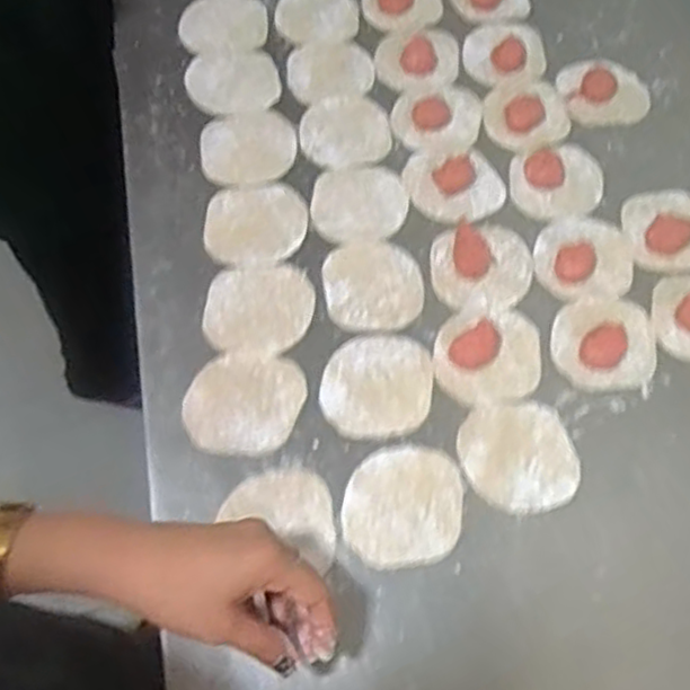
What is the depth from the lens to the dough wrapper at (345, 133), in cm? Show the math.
Opposite edges: (299, 133), (391, 133)
True size across the line of sight ≈ 8.7 cm
Size in the image = 391 - 299 = 92 px
Focal length ≈ 780 px
Distance from the camera = focal length * true size / size in the image = 780 * 8.7 / 92 = 73.8 cm
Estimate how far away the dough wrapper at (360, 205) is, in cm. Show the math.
Opposite edges: (309, 205), (409, 205)
True size across the line of sight ≈ 8.9 cm
Size in the image = 409 - 309 = 100 px
Distance from the camera = focal length * true size / size in the image = 780 * 8.9 / 100 = 69.4 cm
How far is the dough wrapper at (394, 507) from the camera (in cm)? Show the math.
Opposite edges: (399, 445), (399, 569)
True size across the line of sight ≈ 8.9 cm
Size in the image = 569 - 445 = 124 px
Distance from the camera = focal length * true size / size in the image = 780 * 8.9 / 124 = 56.0 cm
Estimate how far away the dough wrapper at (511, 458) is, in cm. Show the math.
Opposite edges: (457, 460), (580, 460)
True size across the line of sight ≈ 9.1 cm
Size in the image = 580 - 457 = 123 px
Distance from the camera = focal length * true size / size in the image = 780 * 9.1 / 123 = 57.7 cm
